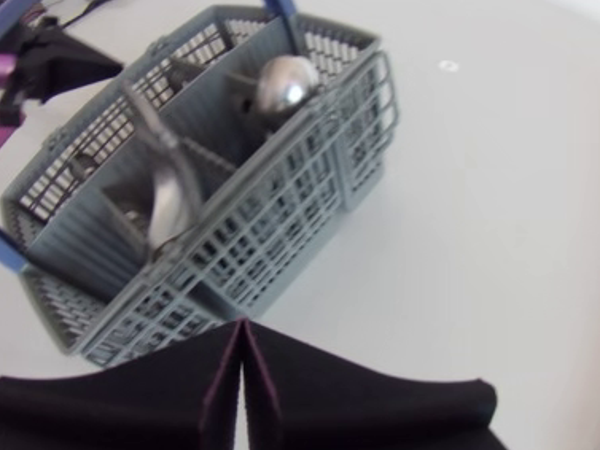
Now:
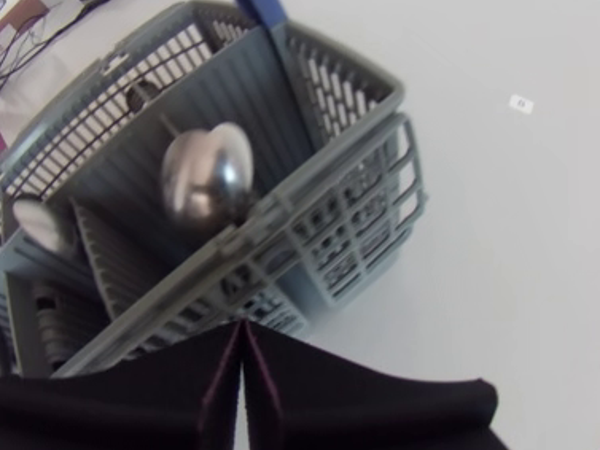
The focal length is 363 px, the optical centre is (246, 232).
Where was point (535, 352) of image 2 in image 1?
[461, 212]
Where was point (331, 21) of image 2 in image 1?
[309, 15]
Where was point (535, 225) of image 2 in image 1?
[455, 137]
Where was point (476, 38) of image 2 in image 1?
[419, 25]
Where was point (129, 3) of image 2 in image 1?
[135, 1]
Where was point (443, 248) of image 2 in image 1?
[386, 151]
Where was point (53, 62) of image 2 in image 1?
hidden
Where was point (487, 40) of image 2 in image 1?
[428, 26]
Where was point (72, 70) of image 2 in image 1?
hidden
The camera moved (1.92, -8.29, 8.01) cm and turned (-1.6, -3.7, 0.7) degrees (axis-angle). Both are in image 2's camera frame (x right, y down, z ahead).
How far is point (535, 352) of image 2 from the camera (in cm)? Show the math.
Same point in image 1: (461, 212)
Lens distortion: too large to triangulate
Depth by eye ≈ 13.3 cm
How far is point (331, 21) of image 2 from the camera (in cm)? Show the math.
Same point in image 1: (309, 15)
Lens distortion: too large to triangulate
Depth by eye ≈ 30.8 cm
